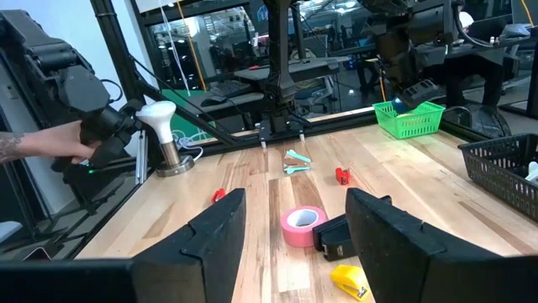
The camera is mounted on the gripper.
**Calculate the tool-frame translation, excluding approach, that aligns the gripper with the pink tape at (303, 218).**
right 2.8 cm, down 15.8 cm

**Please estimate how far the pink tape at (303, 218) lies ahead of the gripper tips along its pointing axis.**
22.2 cm

